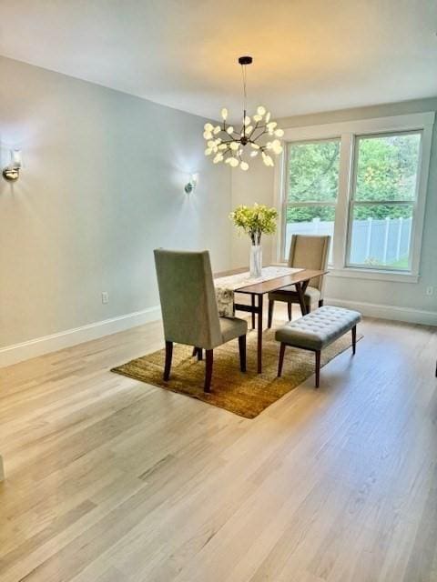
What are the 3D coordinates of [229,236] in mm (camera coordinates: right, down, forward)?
(176, -838, 6230)

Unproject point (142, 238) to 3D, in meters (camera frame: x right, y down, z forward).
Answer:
(-0.89, -0.61, 4.70)

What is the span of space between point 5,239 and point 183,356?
1.82 meters

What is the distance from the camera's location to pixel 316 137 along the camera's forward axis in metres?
5.30

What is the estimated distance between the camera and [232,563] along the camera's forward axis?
1536 millimetres

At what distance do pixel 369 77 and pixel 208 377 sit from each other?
312 cm

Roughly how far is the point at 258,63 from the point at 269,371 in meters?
2.56

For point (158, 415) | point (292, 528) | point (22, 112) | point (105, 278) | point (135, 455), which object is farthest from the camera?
point (105, 278)

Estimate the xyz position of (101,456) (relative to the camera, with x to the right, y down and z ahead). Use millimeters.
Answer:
(-643, 913, 2213)

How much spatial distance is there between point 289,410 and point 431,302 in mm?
2965

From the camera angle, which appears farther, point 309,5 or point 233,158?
point 233,158

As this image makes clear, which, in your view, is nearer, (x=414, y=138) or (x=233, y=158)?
(x=233, y=158)

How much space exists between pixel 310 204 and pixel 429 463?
3995 mm

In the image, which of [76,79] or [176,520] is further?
[76,79]

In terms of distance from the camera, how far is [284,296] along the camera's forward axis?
172 inches

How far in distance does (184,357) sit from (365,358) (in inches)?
65.4

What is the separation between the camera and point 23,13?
8.17 feet

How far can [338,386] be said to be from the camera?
3.13 meters

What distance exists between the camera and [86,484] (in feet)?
6.53

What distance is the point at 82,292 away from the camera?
4.09m

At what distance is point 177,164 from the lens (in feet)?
16.6

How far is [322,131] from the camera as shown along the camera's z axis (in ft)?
17.0

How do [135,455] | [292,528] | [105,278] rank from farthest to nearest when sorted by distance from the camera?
[105,278] > [135,455] > [292,528]
